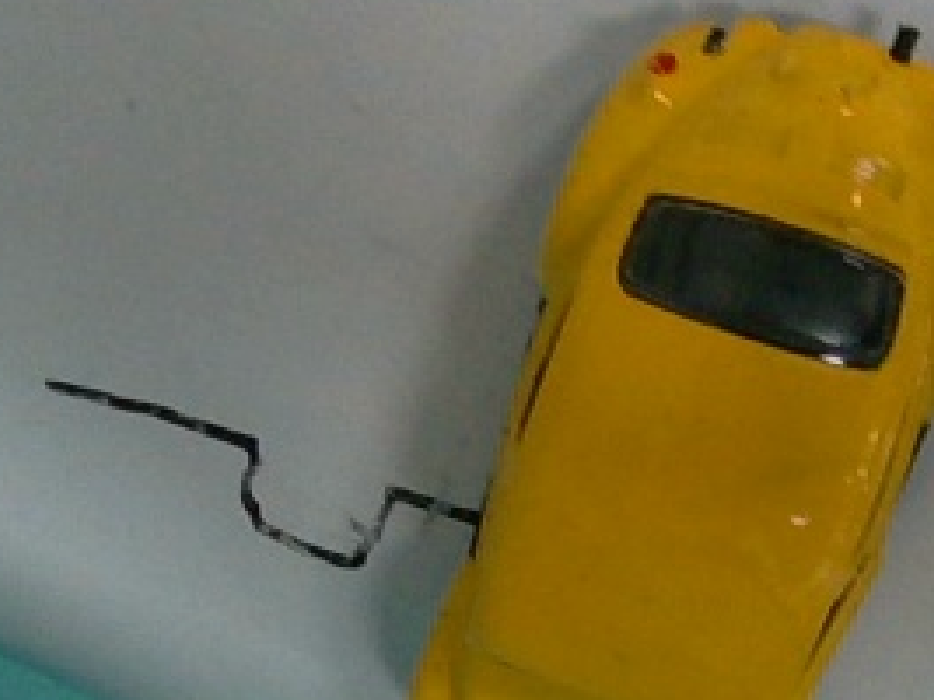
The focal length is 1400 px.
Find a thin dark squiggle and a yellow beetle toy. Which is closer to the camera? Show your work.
Thin dark squiggle: at (239, 474), depth ≈ 19.4 cm
Yellow beetle toy: at (725, 467), depth ≈ 13.3 cm
Compare the depths: 13.3 < 19.4
Closer: yellow beetle toy
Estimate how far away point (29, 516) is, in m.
0.21
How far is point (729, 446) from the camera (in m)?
0.13
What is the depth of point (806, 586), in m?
0.13
